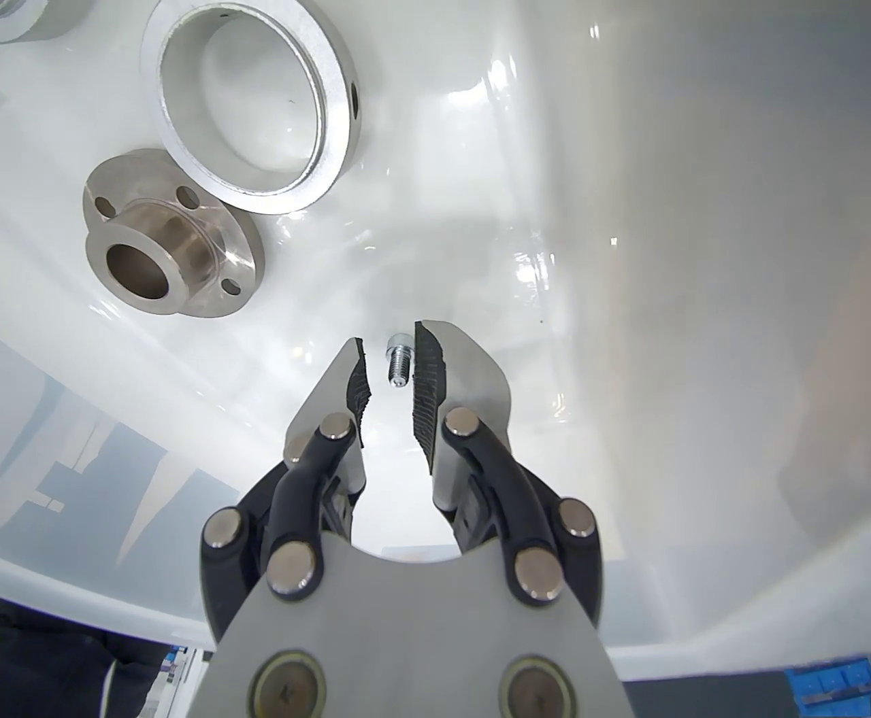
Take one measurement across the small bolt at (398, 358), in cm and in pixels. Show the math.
Real size: about 2.3 cm
Edges: (394, 386), (402, 333)
Size in pixels = sqrt((402 - 394)^2 + (386 - 333)^2) = 54 px
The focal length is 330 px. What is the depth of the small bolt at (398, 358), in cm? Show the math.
Distance = focal length * real size / size in pixels = 330 * 2.3 / 54 = 14.1 cm
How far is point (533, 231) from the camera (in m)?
0.102
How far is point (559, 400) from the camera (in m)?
0.160
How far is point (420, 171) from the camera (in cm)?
9.3
